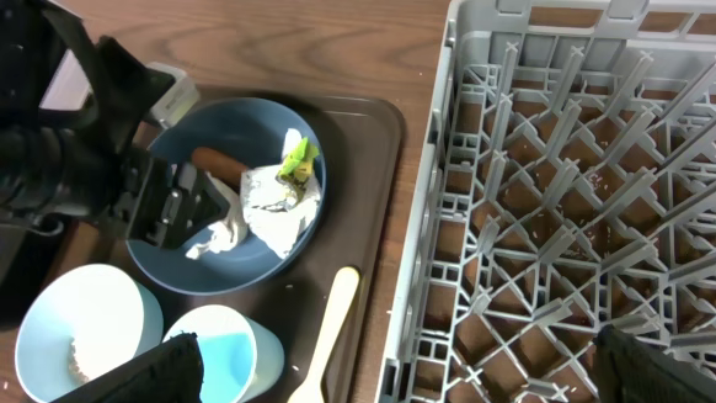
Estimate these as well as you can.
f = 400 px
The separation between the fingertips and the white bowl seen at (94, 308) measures forty-two centimetres.
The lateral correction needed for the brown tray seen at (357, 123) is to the left.
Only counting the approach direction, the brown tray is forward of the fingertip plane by thirty-seven centimetres.
